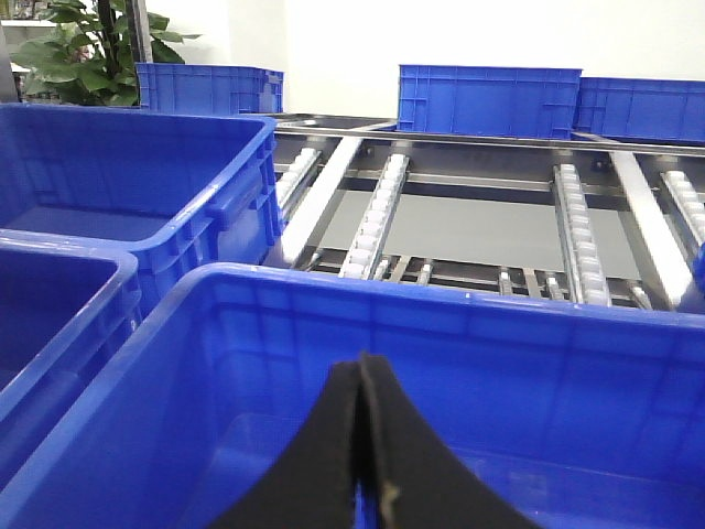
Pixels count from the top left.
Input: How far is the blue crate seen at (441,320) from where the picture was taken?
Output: around 395 millimetres
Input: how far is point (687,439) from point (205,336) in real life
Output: around 374 millimetres
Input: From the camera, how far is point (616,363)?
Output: around 382 millimetres
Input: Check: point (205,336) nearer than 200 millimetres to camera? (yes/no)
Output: no
